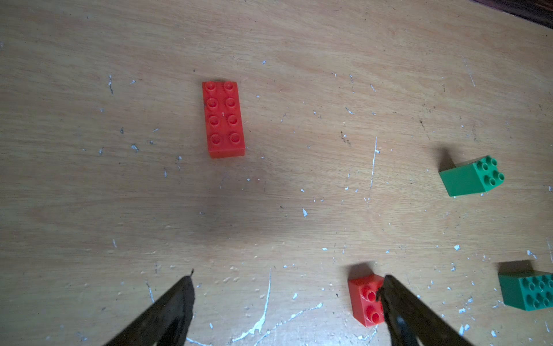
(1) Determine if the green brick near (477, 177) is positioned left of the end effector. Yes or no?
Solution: No.
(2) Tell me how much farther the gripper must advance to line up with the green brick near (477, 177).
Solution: 12.5 cm.
